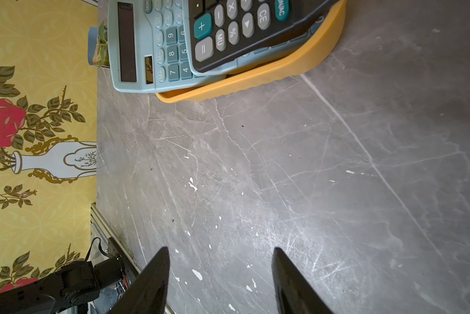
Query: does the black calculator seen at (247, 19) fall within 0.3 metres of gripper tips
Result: Yep.
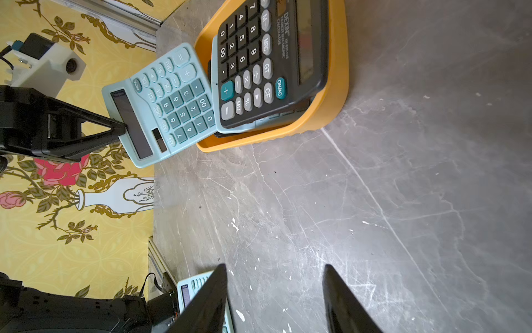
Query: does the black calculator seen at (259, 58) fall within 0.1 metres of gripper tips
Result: Nope.
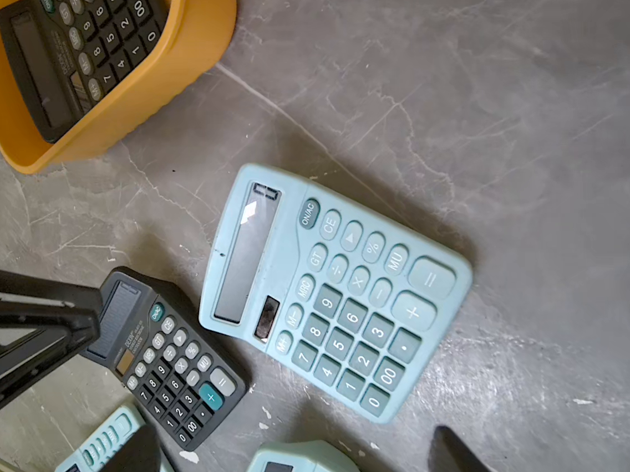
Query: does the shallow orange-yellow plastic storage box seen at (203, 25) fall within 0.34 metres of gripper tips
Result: Yep.
